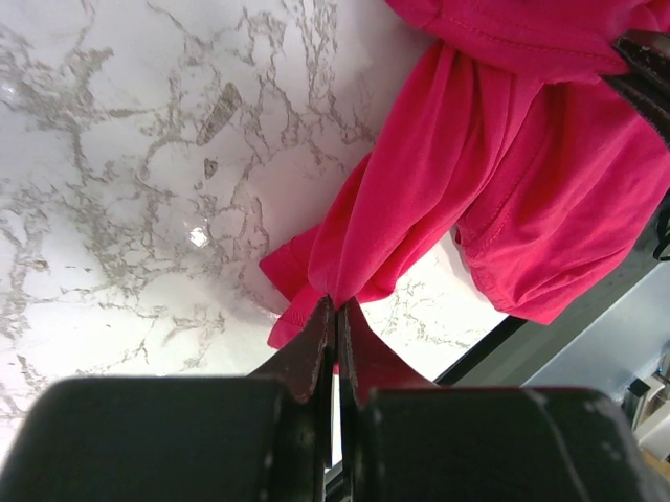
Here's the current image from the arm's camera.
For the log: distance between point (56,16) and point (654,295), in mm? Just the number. 661
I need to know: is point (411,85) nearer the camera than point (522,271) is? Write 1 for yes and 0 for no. 1
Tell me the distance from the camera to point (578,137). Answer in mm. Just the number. 199
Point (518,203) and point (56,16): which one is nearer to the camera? point (56,16)
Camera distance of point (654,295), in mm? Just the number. 535
